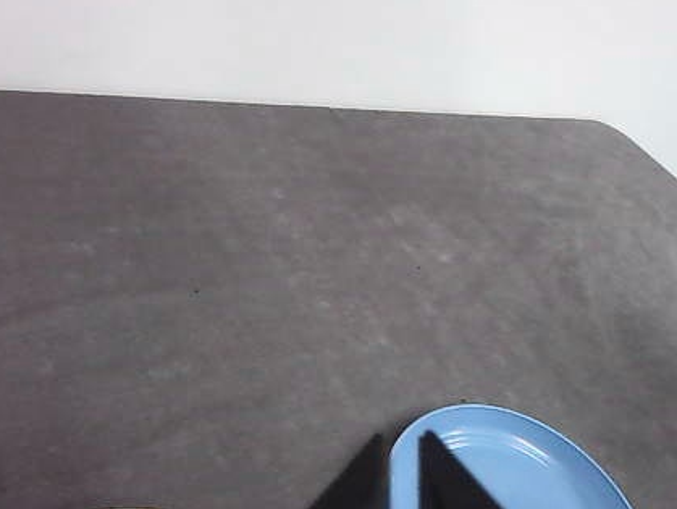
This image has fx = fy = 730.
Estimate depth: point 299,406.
53.4 centimetres.
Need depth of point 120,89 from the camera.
77.9 centimetres.
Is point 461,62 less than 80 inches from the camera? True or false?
True.
